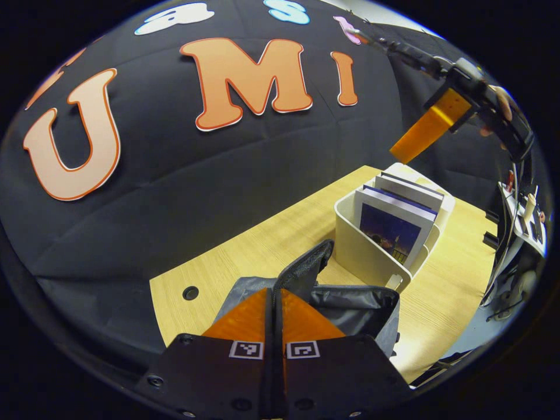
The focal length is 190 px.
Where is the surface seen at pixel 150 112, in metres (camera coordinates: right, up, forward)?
(-0.269, 0.239, 0.270)

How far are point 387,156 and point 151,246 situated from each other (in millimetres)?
1460

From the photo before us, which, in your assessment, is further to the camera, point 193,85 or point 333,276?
point 333,276

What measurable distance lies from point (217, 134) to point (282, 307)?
0.45 meters

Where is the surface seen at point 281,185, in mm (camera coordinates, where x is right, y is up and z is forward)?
(6, 100, 658)

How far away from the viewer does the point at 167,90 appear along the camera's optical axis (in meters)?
0.26

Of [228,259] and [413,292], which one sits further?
[228,259]

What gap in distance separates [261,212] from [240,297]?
1.147 feet

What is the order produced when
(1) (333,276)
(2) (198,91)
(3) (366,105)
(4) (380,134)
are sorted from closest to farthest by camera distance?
(2) (198,91)
(1) (333,276)
(3) (366,105)
(4) (380,134)

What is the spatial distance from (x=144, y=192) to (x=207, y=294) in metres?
0.37

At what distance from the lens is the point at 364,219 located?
14.84 inches

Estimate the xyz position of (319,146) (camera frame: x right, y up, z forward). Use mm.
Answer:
(158, 280, 677)

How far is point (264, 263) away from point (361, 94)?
3.026 feet

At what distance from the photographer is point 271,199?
0.67m

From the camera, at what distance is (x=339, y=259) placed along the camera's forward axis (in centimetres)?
48.2

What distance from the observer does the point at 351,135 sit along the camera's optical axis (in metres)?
0.76

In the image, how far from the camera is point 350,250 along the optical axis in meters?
0.42

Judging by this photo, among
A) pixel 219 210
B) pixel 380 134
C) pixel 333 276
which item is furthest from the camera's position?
pixel 380 134

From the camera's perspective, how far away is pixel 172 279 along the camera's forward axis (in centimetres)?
52.1

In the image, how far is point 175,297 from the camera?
1.507 ft

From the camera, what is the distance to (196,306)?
430 millimetres

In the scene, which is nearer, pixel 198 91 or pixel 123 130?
pixel 123 130

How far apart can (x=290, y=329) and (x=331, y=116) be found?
75.4 centimetres
